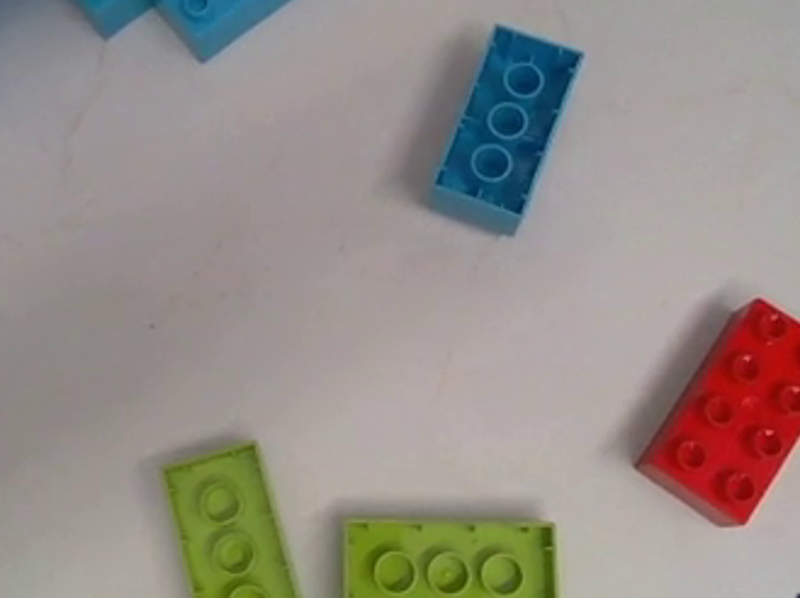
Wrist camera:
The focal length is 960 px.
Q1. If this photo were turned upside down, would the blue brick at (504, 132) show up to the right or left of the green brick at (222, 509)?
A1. left

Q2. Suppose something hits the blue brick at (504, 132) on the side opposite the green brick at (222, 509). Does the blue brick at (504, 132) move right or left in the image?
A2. left

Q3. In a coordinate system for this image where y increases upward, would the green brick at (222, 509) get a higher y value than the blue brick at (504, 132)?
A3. no

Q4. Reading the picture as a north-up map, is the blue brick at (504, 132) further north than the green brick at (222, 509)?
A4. yes

